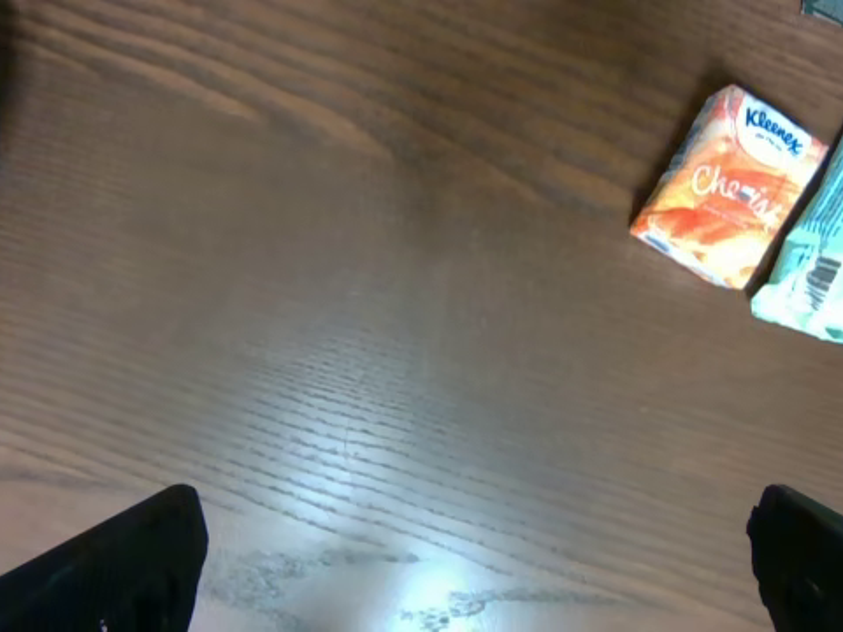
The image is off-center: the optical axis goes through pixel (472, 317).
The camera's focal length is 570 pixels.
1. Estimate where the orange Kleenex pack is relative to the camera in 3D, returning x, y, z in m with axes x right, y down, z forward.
[0.116, -0.067, 0.240]
